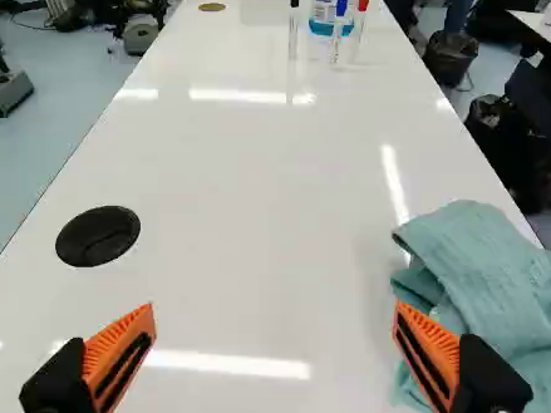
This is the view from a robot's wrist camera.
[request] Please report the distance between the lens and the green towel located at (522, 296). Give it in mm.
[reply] 207 mm
